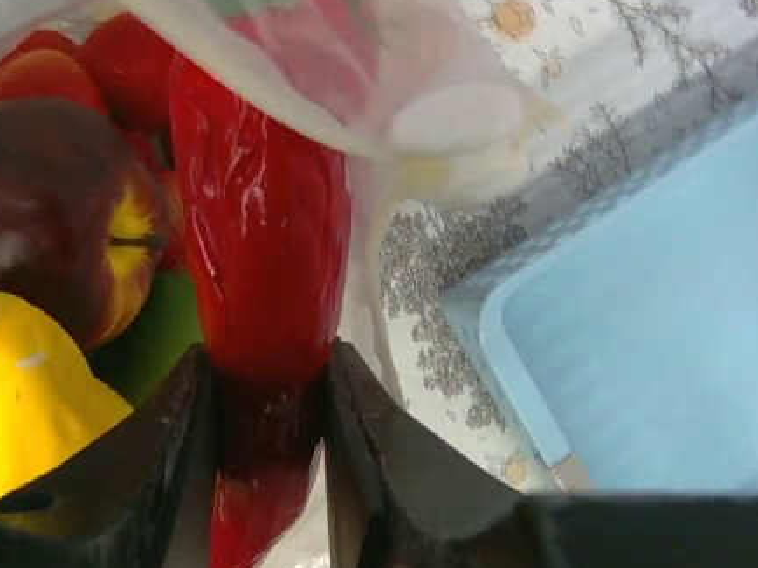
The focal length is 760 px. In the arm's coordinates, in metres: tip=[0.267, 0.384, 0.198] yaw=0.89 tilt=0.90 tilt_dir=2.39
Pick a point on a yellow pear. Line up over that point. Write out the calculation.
Yellow pear: at (2, 408)
Spot straight below the gripper: (270, 356)
Gap right in the picture ~ -0.054 m
Gap up in the picture ~ -0.011 m
Picture right, in the arm's axes = (cos(yaw), sin(yaw)) = (cos(0.89), sin(0.89)) = (0.629, 0.777)
Picture up, in the arm's axes = (-sin(yaw), cos(yaw)) = (-0.777, 0.629)
Move = gap right * picture right + gap up * picture up = -0.054 * (0.629, 0.777) + (-0.011) * (-0.777, 0.629) = (-0.025, -0.049) m
Goal = tip + move = (0.267, 0.384) + (-0.025, -0.049) = (0.242, 0.335) m
Length of the move = sqrt((-0.025)**2 + (-0.049)**2) = 0.055 m
Already lined up (within 0.02 m)? 0.055 >= 0.02, so no
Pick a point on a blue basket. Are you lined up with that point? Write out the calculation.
Blue basket: at (737, 334)
Spot straight below the gripper: (270, 356)
Gap right in the picture ~ 0.242 m
Gap up in the picture ~ -0.013 m, ignoring height (the point only appears above the landing spot because of the viewpoint)
Picture right, in the arm's axes = (cos(yaw), sin(yaw)) = (cos(0.89), sin(0.89)) = (0.629, 0.777)
Picture up, in the arm's axes = (-sin(yaw), cos(yaw)) = (-0.777, 0.629)
Move = gap right * picture right + gap up * picture up = 0.242 * (0.629, 0.777) + (-0.013) * (-0.777, 0.629) = (0.162, 0.180) m
Goal = tip + move = (0.267, 0.384) + (0.162, 0.180) = (0.429, 0.564) m
Length of the move = sqrt(0.162**2 + 0.180**2) = 0.242 m
Lined up (within 0.02 m)? 0.242 >= 0.02, so no
